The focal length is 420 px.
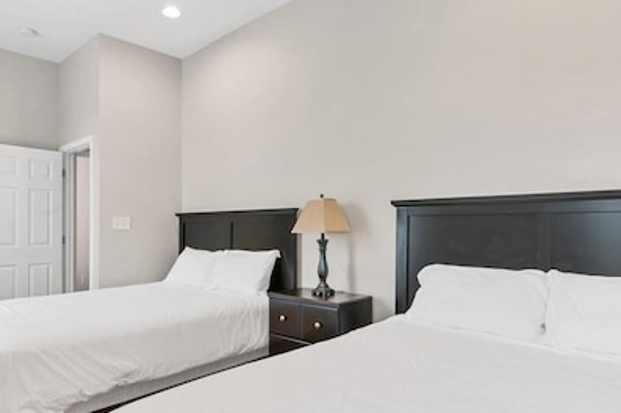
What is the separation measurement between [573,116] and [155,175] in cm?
338

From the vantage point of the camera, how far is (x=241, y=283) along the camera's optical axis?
317 cm

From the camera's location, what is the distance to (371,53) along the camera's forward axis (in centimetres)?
299

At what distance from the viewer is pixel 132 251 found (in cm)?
388

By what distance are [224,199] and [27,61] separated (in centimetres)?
258

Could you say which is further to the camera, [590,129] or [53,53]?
[53,53]

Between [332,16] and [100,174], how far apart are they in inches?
92.8

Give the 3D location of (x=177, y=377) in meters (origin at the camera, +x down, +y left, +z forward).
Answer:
(1.07, 0.84, 2.52)

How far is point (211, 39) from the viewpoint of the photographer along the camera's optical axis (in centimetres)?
405

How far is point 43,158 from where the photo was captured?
4116mm

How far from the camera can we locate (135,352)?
2224 millimetres

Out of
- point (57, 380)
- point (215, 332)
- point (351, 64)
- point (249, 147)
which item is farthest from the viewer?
point (249, 147)

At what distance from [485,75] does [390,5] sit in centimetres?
85

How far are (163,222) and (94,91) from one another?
138 cm

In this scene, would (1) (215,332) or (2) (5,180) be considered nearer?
(1) (215,332)

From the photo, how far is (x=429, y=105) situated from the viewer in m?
2.71

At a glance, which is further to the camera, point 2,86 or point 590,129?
point 2,86

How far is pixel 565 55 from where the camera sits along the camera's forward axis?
2.28 metres

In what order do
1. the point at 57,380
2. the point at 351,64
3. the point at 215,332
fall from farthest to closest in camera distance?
the point at 351,64
the point at 215,332
the point at 57,380

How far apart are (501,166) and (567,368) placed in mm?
1175

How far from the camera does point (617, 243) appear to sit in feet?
6.78

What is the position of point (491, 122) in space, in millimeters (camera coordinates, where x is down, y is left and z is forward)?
(-451, -976, 2481)

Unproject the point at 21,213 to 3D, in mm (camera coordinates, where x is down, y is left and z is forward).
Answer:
(71, 2892, 3934)
